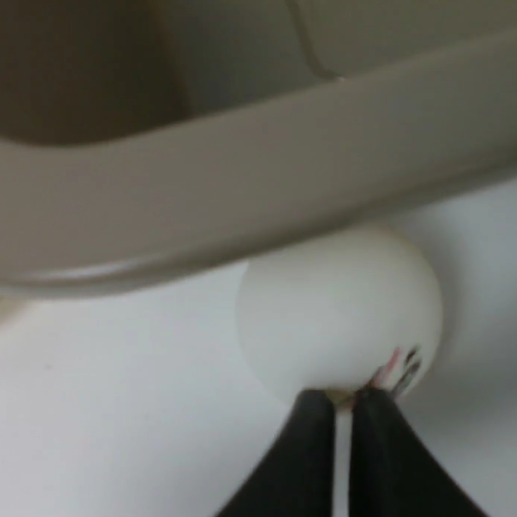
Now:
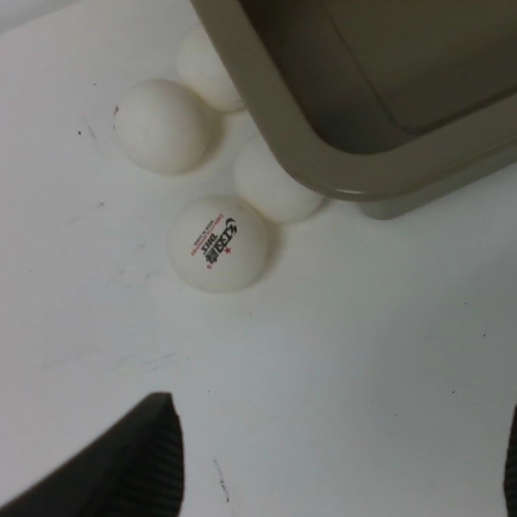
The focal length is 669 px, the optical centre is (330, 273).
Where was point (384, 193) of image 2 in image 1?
[133, 268]
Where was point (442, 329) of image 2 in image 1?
hidden
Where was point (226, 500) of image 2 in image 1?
out of view
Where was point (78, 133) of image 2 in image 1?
out of view
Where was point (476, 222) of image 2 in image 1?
[457, 274]
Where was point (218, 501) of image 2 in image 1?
out of view
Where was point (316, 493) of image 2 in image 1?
out of view
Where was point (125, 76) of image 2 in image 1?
out of view
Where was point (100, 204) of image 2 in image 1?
out of view
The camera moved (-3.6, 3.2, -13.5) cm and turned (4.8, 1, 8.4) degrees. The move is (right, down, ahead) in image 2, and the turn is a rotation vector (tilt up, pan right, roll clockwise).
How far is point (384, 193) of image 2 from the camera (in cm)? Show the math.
In image 1: (133, 268)
Lens distortion: small
With the camera's turn undone = (133, 268) rotated by (-4.8, -1, -8.4) degrees = (125, 354)
Disparity in x = 125 − 384 = -259 px
Pixels from centre = 125 − 330 = -205 px
Depth = (focal length × move right − pixels from centre × move ahead) ÷ disparity = (669 × (-3.6) − (-205) × (-13.5)) ÷ (-259) = (-2408.4 − 2767.5) ÷ (-259) = -5175.9 ÷ (-259) = 20.0 cm
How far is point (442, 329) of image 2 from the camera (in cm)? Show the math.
In image 1: hidden, so can't triangulate
Depth ≈ 27.6 cm
